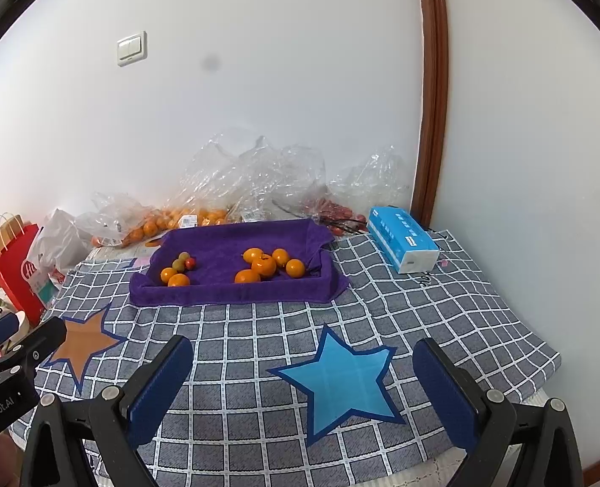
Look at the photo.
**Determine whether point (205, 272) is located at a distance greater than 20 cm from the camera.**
Yes.

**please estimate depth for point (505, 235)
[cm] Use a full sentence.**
The distance between the lens and point (505, 235) is 43.2 cm.

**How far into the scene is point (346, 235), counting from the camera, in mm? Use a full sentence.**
The range from the camera to point (346, 235) is 575 mm.

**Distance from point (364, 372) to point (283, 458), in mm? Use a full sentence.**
Point (283, 458) and point (364, 372) are 148 mm apart.

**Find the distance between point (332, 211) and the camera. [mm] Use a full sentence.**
The distance from the camera to point (332, 211) is 619 mm.

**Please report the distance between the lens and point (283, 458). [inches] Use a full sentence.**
The estimated depth of point (283, 458) from the camera is 8.1 in.

